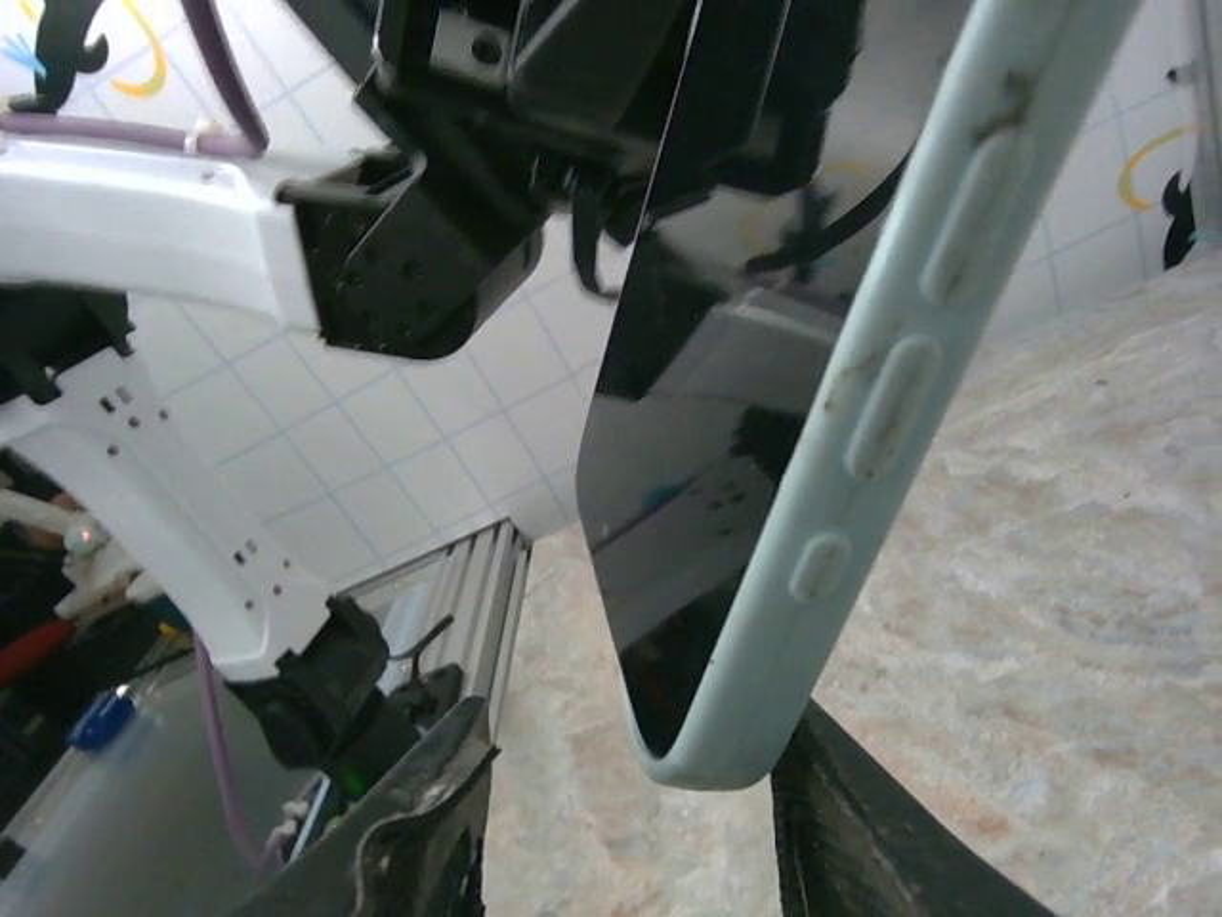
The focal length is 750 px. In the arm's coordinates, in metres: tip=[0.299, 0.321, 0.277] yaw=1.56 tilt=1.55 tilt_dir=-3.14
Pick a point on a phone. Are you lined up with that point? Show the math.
Phone: at (707, 363)
Spot straight below the gripper: below the image
Error right in the image ≈ 0.028 m
Error up in the image ≈ 0.009 m
Image right, in the arm's axes = (cos(yaw), sin(yaw)) = (cos(1.56), sin(1.56)) = (0.011, 1.000)
Image up, in the arm's axes = (-sin(yaw), cos(yaw)) = (-1.000, 0.011)
Move = error right × image right + error up × image up = 0.028 × (0.011, 1.000) + 0.009 × (-1.000, 0.011) = (-0.009, 0.028) m
Target = tip + move = (0.299, 0.321) + (-0.009, 0.028) = (0.290, 0.349) m
Length of the move = √((-0.009)² + 0.028²) = 0.029 m
Lined up (within 0.02 m)? 0.029 ≥ 0.02, so no
